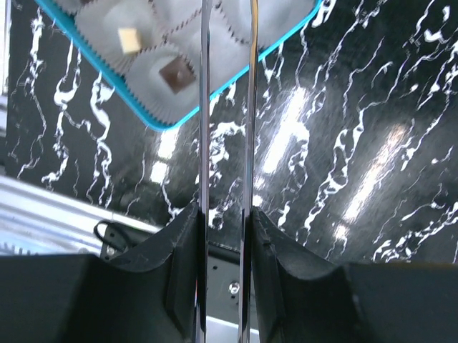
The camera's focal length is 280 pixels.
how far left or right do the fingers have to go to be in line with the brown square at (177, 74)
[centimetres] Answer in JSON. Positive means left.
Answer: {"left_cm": 5.0}
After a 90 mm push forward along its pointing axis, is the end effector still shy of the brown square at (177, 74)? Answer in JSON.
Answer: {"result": true}
